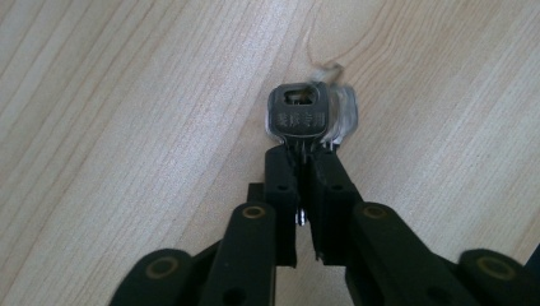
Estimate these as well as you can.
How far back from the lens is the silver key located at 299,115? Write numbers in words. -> nine centimetres
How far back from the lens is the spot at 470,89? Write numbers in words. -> twelve centimetres
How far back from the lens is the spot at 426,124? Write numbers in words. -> twelve centimetres
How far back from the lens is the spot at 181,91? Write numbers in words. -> eleven centimetres
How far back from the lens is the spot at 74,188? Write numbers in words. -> eleven centimetres
